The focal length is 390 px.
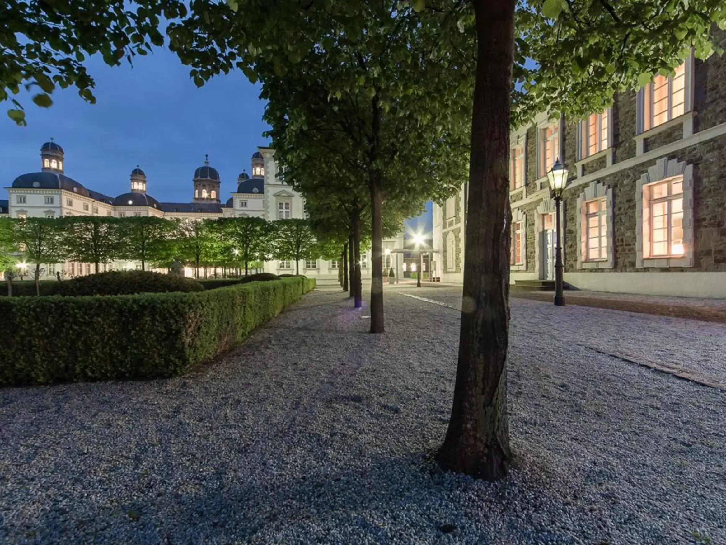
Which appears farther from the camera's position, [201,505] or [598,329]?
[598,329]

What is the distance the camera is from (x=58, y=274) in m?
11.2

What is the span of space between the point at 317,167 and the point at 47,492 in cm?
643

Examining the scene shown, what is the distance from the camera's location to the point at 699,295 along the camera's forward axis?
35.7ft

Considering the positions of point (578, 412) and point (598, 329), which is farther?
point (598, 329)

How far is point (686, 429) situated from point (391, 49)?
15.0 ft

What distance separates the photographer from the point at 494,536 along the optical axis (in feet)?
5.64

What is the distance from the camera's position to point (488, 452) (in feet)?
7.30

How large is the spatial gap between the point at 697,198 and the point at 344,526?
1405 cm

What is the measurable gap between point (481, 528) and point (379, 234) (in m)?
5.94

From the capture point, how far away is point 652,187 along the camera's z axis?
41.8 feet

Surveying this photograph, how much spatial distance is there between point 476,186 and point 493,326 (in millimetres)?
835

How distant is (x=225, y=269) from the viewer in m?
29.4

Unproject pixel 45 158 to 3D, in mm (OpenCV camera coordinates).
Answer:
(-62678, -22707, 81438)

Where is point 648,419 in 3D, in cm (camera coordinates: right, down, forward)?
(224, 115, 290)

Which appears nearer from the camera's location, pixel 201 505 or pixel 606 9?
pixel 201 505

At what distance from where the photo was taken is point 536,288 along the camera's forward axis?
16.9 m

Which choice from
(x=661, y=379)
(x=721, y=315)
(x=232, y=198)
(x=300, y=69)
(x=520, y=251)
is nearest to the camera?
(x=661, y=379)

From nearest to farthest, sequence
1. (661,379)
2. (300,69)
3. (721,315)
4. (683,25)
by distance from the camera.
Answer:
(683,25), (661,379), (300,69), (721,315)

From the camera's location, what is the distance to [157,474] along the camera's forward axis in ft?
7.92

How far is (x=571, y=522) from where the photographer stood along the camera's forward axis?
1.78 m

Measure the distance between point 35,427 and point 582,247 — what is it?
17794 millimetres

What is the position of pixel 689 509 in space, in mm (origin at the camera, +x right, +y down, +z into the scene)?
(1608, 1165, 1807)
